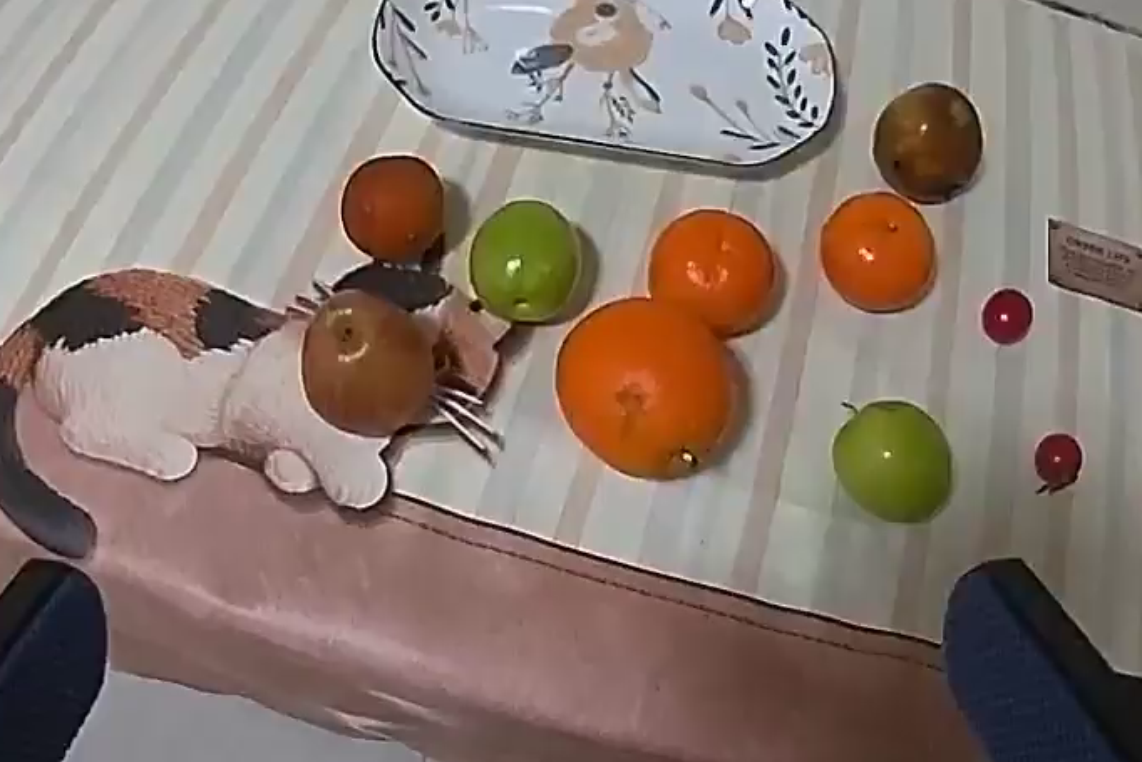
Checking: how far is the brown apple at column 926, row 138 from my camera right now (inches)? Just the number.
20.9
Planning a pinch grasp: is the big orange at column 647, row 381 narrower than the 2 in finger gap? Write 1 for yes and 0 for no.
0
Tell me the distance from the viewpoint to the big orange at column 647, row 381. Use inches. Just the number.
18.2
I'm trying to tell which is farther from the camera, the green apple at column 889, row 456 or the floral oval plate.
floral oval plate
